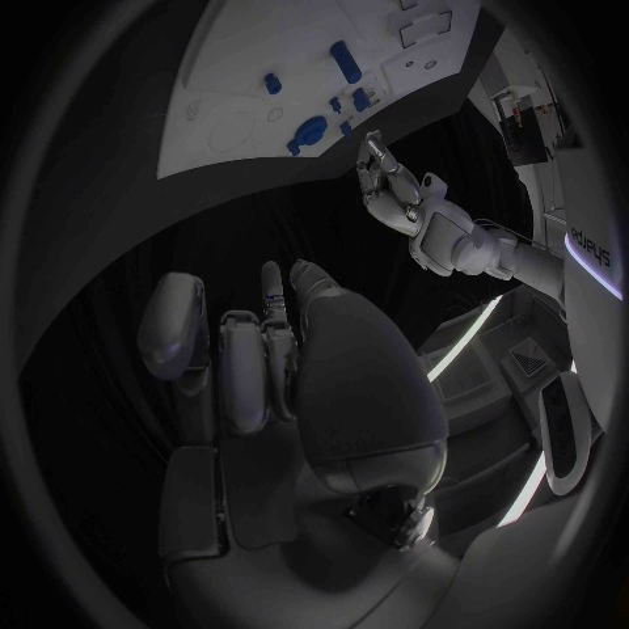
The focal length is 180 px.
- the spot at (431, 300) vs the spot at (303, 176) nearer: spot at (303, 176)
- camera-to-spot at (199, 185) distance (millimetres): 228
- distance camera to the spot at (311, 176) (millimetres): 552
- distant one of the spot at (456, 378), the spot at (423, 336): spot at (456, 378)
